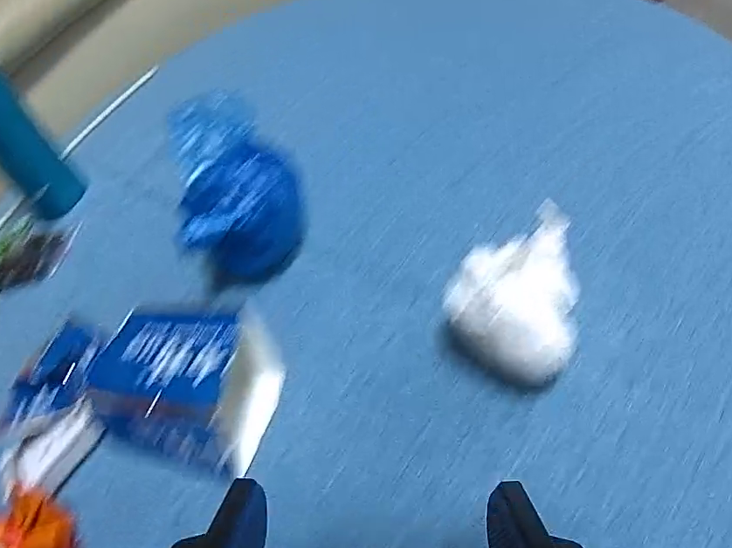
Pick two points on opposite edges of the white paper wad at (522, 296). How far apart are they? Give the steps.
True span: about 5.5 cm
Opposite edges: (489, 245), (567, 365)
Span in the image = sqrt((567 - 489)^2 + (365 - 245)^2) = 143 px
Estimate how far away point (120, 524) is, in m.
0.23
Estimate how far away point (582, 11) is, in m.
0.37
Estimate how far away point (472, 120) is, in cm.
31.5
